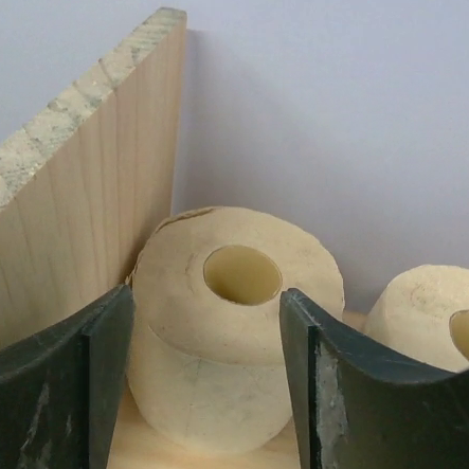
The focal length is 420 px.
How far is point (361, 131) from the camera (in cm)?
25.7
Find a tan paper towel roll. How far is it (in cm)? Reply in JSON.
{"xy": [206, 370], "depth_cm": 18.5}
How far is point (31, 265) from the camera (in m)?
0.116
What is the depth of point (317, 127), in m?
0.260
